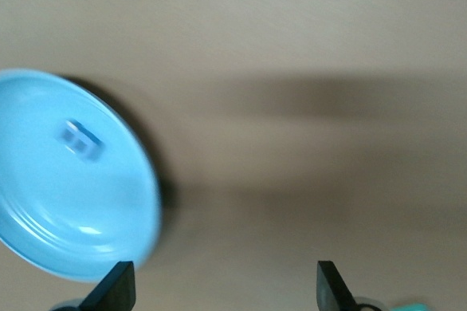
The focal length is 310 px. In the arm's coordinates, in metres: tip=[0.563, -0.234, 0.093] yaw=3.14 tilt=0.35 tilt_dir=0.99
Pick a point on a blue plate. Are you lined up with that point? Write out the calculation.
Blue plate: pixel (37, 220)
Where the gripper would land: (257, 181)
Gap right in the picture ≈ -0.222 m
Gap up in the picture ≈ -0.054 m
Picture right, in the arm's axes = (cos(yaw), sin(yaw)) = (cos(3.14), sin(3.14)) = (-1.000, 0.002)
Picture up, in the arm's axes = (-sin(yaw), cos(yaw)) = (-0.002, -1.000)
Move = gap right · picture right + gap up · picture up = -0.222 · (-1.000, 0.002) + (-0.054) · (-0.002, -1.000) = (0.222, 0.054) m
Target = tip + move = (0.563, -0.234) + (0.222, 0.054) = (0.785, -0.180) m
Length of the move = √(0.222² + 0.054²) = 0.228 m
Lined up (within 0.02 m)? 0.228 ≥ 0.02, so no
